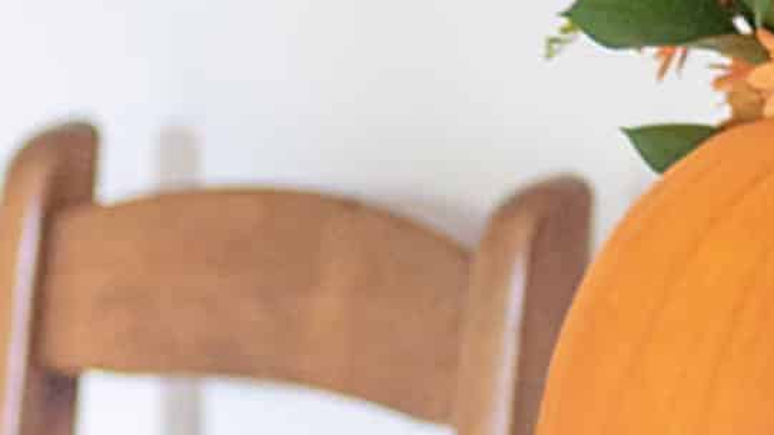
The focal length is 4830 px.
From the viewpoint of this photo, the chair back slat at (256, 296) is 2.07 metres away.
